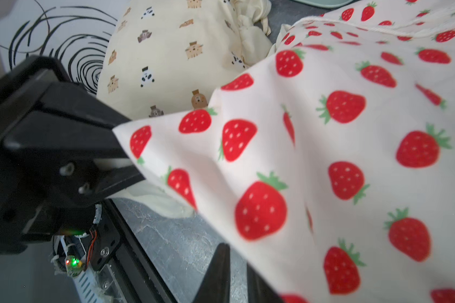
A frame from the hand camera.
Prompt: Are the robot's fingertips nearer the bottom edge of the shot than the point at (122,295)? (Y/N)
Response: N

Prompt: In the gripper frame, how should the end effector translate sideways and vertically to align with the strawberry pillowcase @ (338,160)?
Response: right 52 millimetres, up 39 millimetres

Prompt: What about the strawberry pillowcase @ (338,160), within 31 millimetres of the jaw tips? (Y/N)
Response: N

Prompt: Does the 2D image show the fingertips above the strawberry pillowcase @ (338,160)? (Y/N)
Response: N

